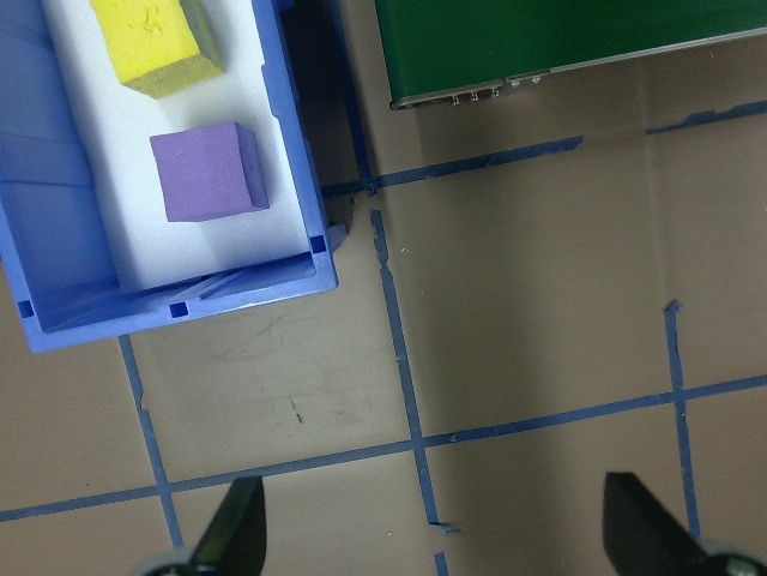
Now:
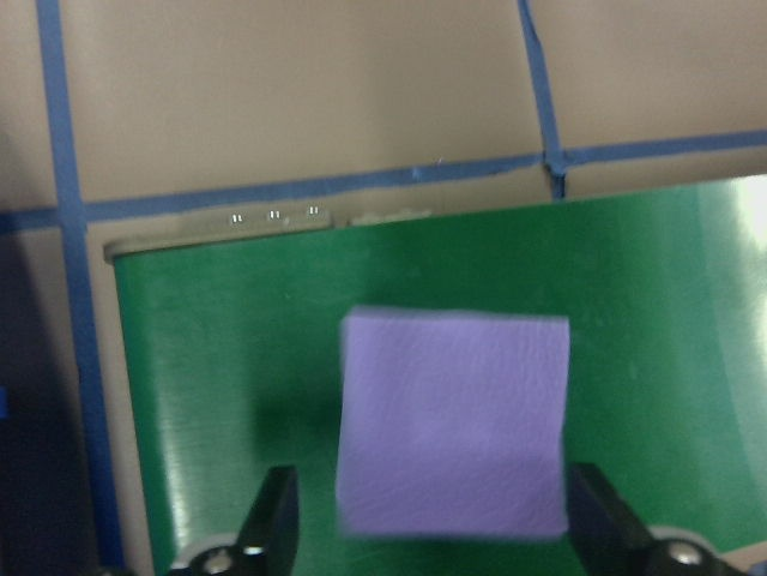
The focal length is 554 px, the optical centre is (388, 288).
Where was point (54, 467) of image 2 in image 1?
[311, 27]
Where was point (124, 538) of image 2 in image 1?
[350, 68]
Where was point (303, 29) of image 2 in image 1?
out of view
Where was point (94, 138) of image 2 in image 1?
out of view
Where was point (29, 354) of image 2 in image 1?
out of view
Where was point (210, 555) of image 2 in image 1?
on the gripper
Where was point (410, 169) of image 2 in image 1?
out of view
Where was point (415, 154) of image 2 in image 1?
out of view
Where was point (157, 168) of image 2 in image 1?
out of view
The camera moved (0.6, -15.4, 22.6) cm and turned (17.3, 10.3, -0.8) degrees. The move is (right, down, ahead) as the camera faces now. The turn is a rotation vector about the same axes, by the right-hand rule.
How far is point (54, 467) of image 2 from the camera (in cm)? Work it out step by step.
In image 1: (311, 27)
Lens distortion: small
With the camera's turn undone = (311, 27) rotated by (-17.3, -10.3, 0.8) degrees = (219, 203)
Disparity in y = 203 - 467 = -264 px
Pixels from centre = 203 - 288 = -85 px
Depth = (focal length × move down - pixels from centre × move ahead) / disparity = (554 × (-15.4) - (-85) × 22.6) / (-264) = (-8531.6 - (-1921)) / (-264) = -6610.6 / (-264) = 25.0 cm
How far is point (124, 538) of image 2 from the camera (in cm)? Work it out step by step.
In image 1: (350, 68)
Lens distortion: small
With the camera's turn undone = (350, 68) rotated by (-17.3, -10.3, 0.8) degrees = (255, 242)
Disparity in y = 242 - 538 = -296 px
Pixels from centre = 242 - 288 = -46 px
Depth = (focal length × move down - pixels from centre × move ahead) / disparity = (554 × (-15.4) - (-46) × 22.6) / (-296) = (-8531.6 - (-1039.6)) / (-296) = -7492 / (-296) = 25.3 cm
